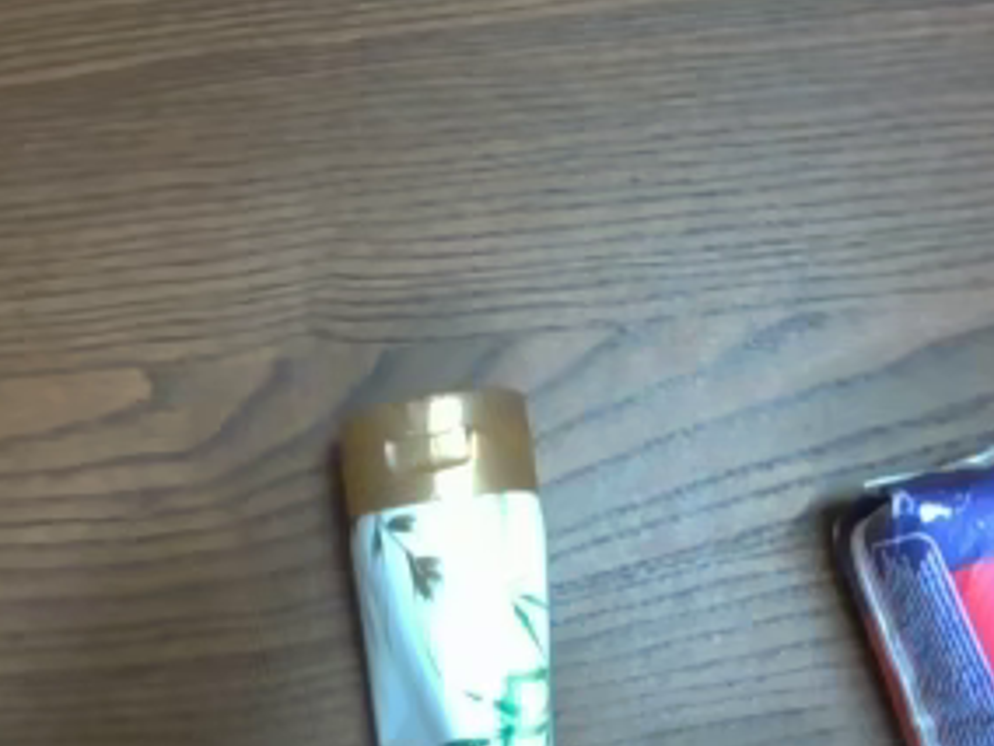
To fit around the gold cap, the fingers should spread 25 millimetres.
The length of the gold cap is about 46 millimetres.
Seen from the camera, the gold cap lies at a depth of 268 millimetres.
